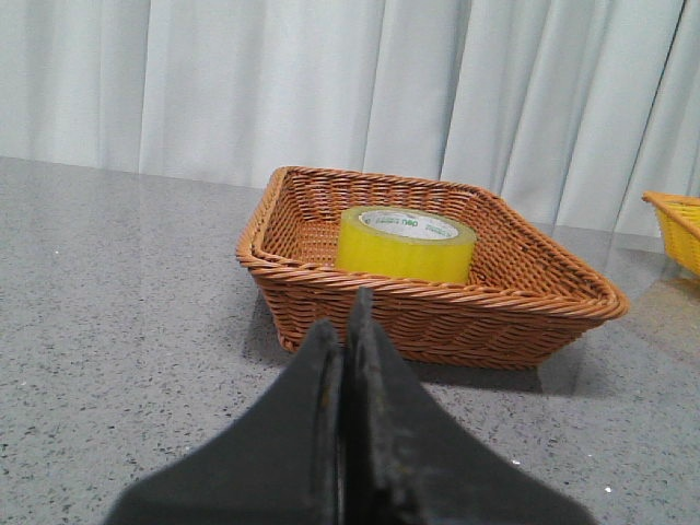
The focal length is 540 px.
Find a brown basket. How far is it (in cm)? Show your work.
Location: (531, 298)
Edge pixels: (236, 253), (615, 286)
Apparent size = sqrt((615 - 236)**2 + (286 - 253)**2) = 380 px
Actual size ~ 24.0 cm
Depth = focal length * actual size / apparent size = 540 * 24.0 / 380 = 34.1 cm
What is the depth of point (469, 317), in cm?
31.5
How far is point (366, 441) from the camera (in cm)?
7.4
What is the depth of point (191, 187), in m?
0.74
